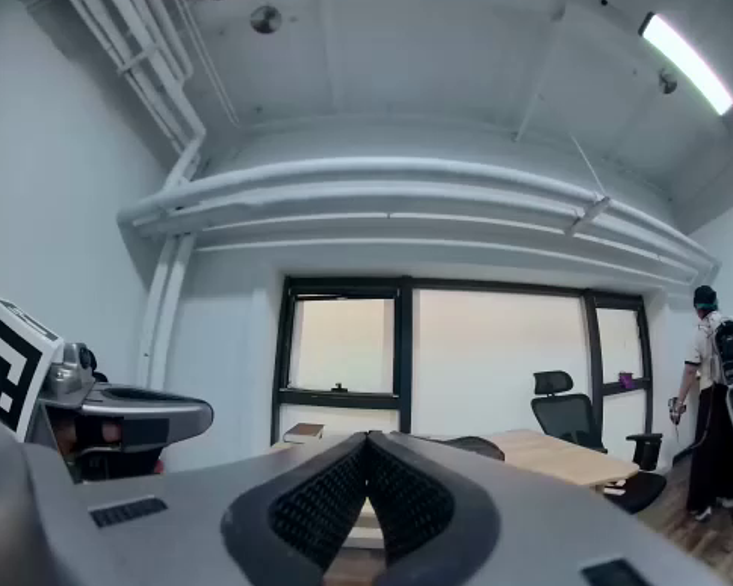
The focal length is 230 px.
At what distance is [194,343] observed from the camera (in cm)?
132.8

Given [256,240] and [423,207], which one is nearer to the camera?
[423,207]

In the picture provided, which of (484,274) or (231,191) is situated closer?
(231,191)

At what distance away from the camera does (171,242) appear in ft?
4.350

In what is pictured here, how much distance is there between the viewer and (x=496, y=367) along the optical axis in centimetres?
145.6

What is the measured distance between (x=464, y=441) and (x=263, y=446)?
123.0 centimetres

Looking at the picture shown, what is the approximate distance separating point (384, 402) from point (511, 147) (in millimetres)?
2270

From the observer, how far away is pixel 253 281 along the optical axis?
4.696 ft

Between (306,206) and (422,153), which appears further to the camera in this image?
(422,153)

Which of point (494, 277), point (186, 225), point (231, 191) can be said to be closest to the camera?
point (231, 191)

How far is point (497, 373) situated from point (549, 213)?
3.686 feet

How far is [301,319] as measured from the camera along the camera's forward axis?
167.0cm

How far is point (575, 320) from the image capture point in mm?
1522

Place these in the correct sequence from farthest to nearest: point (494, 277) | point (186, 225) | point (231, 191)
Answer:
point (494, 277) > point (186, 225) > point (231, 191)

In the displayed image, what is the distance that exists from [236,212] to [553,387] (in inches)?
93.65

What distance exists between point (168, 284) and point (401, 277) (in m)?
1.600

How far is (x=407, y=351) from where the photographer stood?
1462 millimetres

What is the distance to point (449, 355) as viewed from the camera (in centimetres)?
151.7

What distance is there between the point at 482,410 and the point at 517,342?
1.902ft

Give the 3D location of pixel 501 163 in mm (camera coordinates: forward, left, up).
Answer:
(1532, -1033, 1034)

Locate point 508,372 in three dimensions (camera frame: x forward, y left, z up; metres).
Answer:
(1.436, -1.043, -0.561)

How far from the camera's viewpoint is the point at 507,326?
5.089ft

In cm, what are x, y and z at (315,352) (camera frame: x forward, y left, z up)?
(159.1, 37.5, -42.9)
